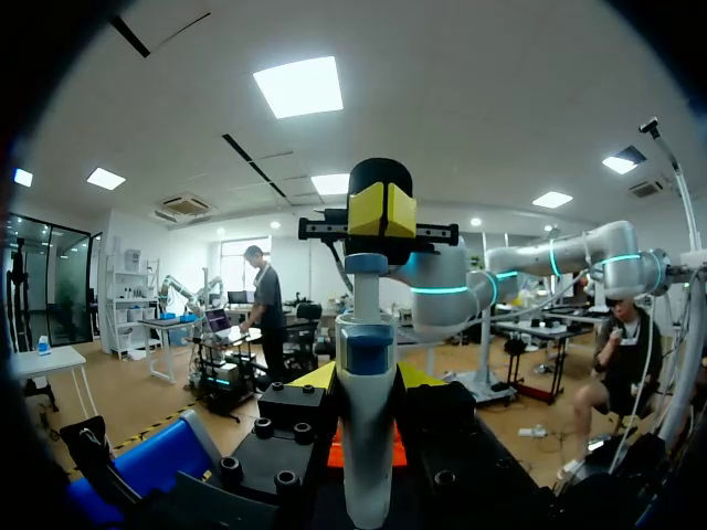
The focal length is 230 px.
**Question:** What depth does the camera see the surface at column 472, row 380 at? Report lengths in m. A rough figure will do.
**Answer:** Roughly 2.26 m.

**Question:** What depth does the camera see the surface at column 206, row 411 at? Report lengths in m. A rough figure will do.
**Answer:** Roughly 1.58 m.

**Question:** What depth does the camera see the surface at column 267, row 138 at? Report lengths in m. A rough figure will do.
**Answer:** Roughly 1.87 m.

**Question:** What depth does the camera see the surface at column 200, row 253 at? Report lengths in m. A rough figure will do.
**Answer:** Roughly 4.92 m.

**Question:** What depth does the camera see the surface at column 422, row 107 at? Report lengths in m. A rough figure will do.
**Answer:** Roughly 1.55 m.

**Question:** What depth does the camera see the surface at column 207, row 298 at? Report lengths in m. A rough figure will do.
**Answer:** Roughly 2.49 m.

